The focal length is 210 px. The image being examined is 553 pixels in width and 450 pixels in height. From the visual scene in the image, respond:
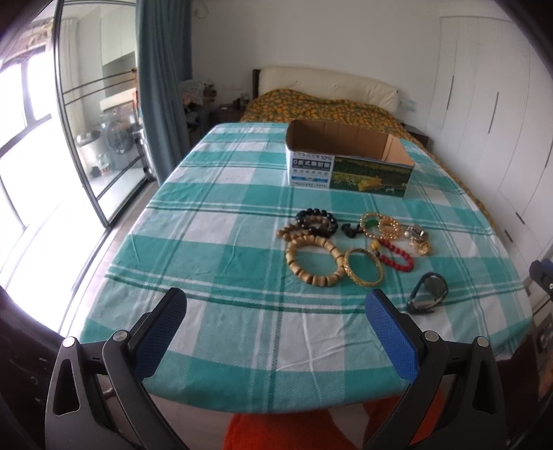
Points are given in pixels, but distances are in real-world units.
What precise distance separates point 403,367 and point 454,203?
1.925ft

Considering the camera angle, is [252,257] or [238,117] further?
[238,117]

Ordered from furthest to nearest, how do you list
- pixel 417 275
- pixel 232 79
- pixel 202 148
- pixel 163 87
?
pixel 232 79
pixel 163 87
pixel 202 148
pixel 417 275

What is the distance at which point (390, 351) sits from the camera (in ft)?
0.245

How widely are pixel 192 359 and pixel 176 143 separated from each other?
1.883 m

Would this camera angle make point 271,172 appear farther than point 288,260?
Yes

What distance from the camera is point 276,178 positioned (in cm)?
46.4

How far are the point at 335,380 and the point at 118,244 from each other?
1647 millimetres

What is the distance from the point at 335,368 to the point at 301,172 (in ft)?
1.148

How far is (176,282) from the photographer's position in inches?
10.43

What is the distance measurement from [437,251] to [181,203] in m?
0.500

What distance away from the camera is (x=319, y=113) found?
6.064 feet

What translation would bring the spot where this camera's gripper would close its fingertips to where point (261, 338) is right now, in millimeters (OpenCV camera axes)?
(-14, 86, 87)

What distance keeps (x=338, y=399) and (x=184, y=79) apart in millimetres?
2926

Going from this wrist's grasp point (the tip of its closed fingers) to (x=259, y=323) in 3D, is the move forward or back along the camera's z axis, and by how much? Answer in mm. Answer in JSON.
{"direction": "forward", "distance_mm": 101}

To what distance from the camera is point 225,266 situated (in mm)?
290

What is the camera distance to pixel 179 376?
0.574ft

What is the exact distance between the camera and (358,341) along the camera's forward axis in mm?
211

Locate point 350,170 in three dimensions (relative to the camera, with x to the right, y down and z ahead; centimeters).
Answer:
(15.3, -11.8, 39.7)

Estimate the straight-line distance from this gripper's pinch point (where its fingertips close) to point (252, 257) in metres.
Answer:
0.176

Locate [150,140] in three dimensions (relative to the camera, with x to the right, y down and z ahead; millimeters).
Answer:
(-1036, -749, 1460)

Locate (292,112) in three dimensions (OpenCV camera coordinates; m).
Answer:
(0.177, -1.126, 1.840)

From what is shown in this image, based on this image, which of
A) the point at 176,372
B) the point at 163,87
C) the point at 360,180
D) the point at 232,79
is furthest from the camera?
the point at 232,79

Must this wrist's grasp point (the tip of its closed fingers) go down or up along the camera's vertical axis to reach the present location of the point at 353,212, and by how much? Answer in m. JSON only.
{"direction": "up", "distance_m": 0.066}

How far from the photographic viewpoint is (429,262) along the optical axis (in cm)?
29.4

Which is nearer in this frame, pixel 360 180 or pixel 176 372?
pixel 176 372

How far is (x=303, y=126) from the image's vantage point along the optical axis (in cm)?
52.4
